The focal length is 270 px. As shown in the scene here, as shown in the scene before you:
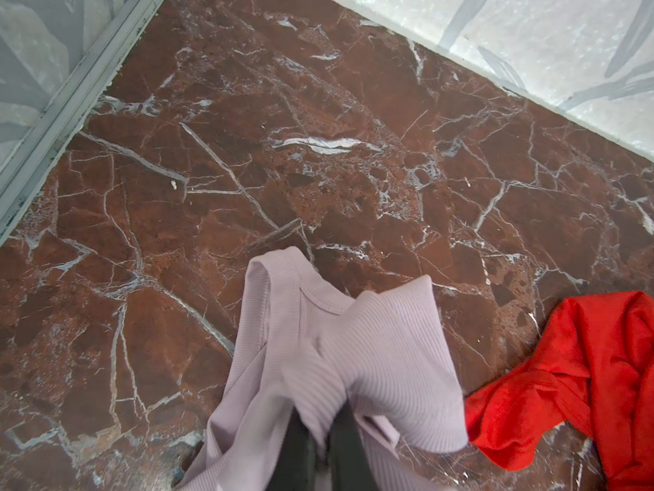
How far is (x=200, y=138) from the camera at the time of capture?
11.05 inches

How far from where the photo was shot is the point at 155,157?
26.8 centimetres

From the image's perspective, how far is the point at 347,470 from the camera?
0.061 meters

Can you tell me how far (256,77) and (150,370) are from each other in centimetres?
29.0

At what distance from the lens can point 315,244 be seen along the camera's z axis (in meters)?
0.279

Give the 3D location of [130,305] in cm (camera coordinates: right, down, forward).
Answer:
(-16.9, 4.8, 23.8)

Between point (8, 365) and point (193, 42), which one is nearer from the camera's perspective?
point (8, 365)

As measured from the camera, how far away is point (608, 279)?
13.36 inches

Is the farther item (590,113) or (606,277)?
(590,113)

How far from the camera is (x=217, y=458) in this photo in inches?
8.11

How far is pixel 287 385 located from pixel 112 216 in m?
0.256

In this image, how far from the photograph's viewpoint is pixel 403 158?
32.1cm

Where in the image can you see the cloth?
(342, 340)

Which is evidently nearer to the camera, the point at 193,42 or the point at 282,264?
the point at 282,264

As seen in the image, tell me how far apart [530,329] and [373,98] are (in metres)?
0.306

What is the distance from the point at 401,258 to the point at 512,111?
0.262m

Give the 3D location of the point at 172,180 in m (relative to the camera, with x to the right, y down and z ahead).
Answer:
(-0.149, -0.059, 0.267)

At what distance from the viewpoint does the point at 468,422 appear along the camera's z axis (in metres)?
0.256
